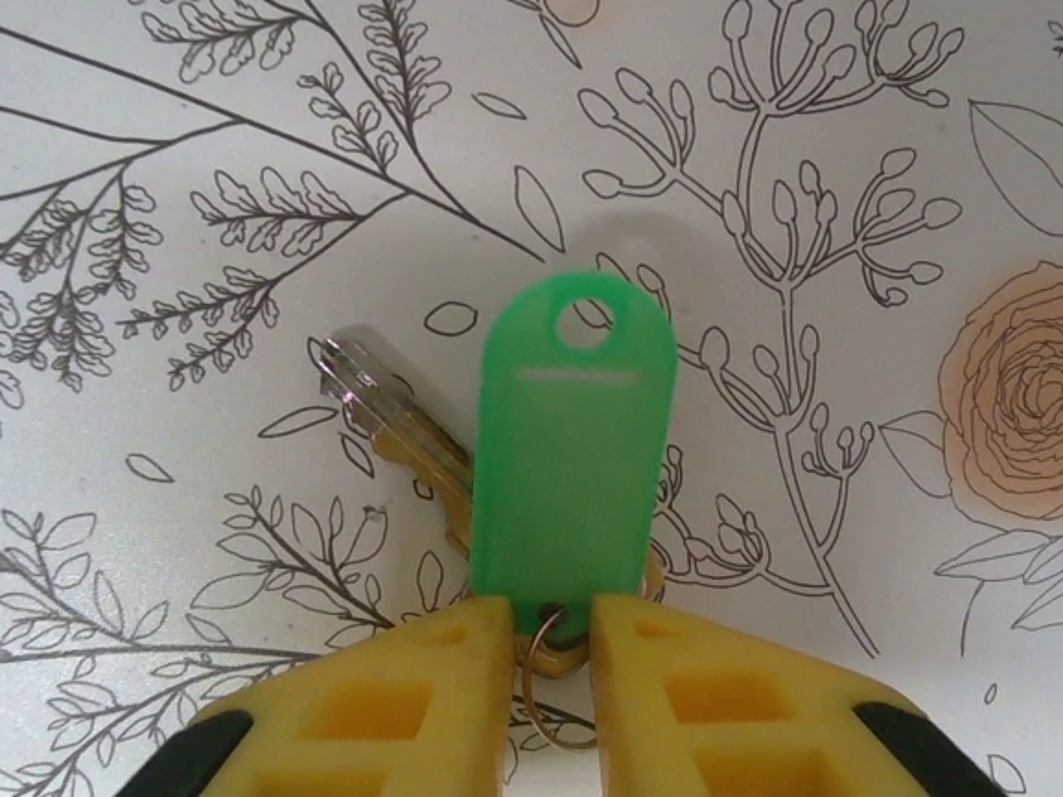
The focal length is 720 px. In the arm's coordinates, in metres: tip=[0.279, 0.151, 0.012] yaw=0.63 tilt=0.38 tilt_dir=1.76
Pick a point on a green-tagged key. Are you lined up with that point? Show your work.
Green-tagged key: at (570, 438)
Where the gripper would land: (550, 628)
Error right in the image ≈ 0.001 m
Error up in the image ≈ 0.027 m
Image right, in the arm's axes = (cos(yaw), sin(yaw)) = (cos(0.63), sin(0.63)) = (0.808, 0.589)
Image up, in the arm's axes = (-sin(yaw), cos(yaw)) = (-0.589, 0.808)
Move = error right * image right + error up * image up = 0.001 * (0.808, 0.589) + 0.027 * (-0.589, 0.808) = (-0.015, 0.022) m
Goal = tip + move = (0.279, 0.151) + (-0.015, 0.022) = (0.264, 0.173) m
Distance to move = sqrt((-0.015)^2 + 0.022^2) = 0.027 m
Lined up (within 0.02 m)? 0.027 >= 0.02, so no
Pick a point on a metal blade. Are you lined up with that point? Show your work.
Metal blade: at (385, 407)
Where the gripper would land: (550, 628)
Error right in the image ≈ -0.020 m
Error up in the image ≈ 0.031 m
Image right, in the arm's axes = (cos(yaw), sin(yaw)) = (cos(0.63), sin(0.63)) = (0.808, 0.589)
Image up, in the arm's axes = (-sin(yaw), cos(yaw)) = (-0.589, 0.808)
Move = error right * image right + error up * image up = -0.020 * (0.808, 0.589) + 0.031 * (-0.589, 0.808) = (-0.034, 0.013) m
Goal = tip + move = (0.279, 0.151) + (-0.034, 0.013) = (0.245, 0.164) m
Distance to move = sqrt((-0.034)^2 + 0.013^2) = 0.036 m
Lined up (within 0.02 m)? 0.036 >= 0.02, so no
